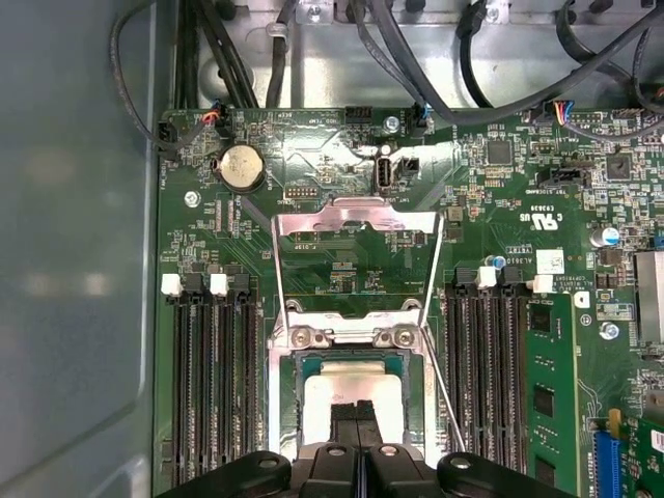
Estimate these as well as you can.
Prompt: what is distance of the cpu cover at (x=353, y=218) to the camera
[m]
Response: Its depth is about 0.150 m.

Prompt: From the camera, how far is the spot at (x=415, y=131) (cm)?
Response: Roughly 19.0 cm from the viewpoint.

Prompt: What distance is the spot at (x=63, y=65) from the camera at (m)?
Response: Depth: 0.128 m.

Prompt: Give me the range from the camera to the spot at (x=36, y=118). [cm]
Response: Roughly 11.5 cm.

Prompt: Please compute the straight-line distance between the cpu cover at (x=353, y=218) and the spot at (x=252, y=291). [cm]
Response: Close to 6.7 cm.

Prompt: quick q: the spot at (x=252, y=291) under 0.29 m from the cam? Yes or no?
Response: Yes.

